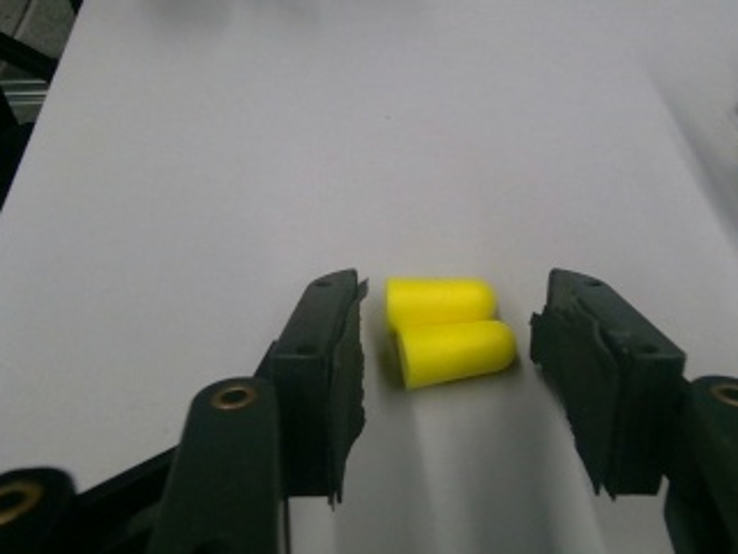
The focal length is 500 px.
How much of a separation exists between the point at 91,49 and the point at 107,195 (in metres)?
0.068

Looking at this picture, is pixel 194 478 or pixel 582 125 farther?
pixel 582 125

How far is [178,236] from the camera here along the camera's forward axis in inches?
5.16

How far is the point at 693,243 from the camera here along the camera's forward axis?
0.123 metres

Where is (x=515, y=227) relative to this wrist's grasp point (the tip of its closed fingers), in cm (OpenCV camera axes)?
(2.0, -1.9, 1.6)

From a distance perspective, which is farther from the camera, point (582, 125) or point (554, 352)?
point (582, 125)

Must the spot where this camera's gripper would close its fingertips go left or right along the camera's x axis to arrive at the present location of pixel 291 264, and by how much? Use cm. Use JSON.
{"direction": "left", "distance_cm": 3.7}

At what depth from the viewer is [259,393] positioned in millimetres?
64

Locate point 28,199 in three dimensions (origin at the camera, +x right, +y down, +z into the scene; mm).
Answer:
(-90, -21, 140)

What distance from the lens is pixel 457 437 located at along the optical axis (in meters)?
0.101

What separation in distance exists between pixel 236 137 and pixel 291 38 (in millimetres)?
49

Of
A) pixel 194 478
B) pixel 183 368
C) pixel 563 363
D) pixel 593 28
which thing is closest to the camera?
pixel 194 478

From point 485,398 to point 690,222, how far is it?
0.248 ft

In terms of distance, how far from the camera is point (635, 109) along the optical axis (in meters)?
0.149

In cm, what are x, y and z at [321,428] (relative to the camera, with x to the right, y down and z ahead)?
(-0.6, 2.0, 6.7)

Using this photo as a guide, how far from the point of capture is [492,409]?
10.3 cm

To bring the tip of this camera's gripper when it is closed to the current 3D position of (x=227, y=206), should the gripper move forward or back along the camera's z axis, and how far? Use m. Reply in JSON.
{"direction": "forward", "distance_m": 0.024}

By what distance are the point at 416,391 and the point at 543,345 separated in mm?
29

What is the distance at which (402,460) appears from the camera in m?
0.099

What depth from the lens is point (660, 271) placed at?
0.119 m

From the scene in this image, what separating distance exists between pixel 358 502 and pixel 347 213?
2.74 inches

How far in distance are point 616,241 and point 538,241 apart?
2.0 cm

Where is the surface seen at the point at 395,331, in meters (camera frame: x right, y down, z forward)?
(0.006, 0.011, 0.104)

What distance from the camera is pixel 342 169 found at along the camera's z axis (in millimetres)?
140

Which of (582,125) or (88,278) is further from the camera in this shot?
(582,125)

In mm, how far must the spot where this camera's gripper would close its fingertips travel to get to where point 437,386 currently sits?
18

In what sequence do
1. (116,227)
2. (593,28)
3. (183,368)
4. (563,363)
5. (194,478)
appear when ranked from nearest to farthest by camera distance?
(194,478) < (563,363) < (183,368) < (116,227) < (593,28)
